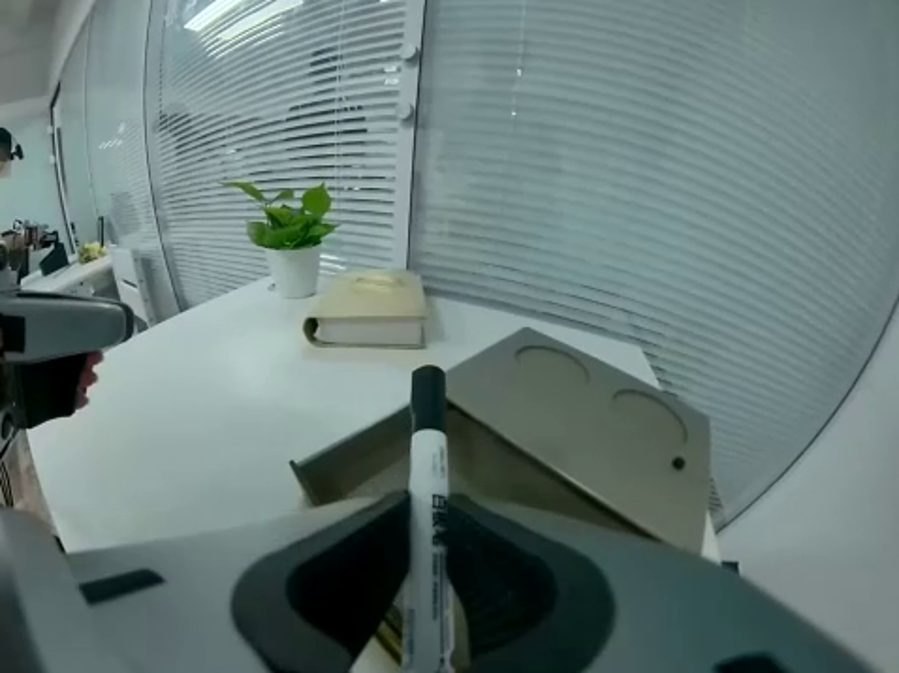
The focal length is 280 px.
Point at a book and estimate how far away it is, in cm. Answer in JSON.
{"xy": [365, 309], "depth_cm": 35.9}
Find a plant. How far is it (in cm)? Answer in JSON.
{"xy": [286, 228], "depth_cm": 41.0}
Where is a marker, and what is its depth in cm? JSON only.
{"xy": [424, 617], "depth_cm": 8.5}
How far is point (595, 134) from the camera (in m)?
0.33
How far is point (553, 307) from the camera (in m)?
0.49
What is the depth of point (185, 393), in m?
0.26
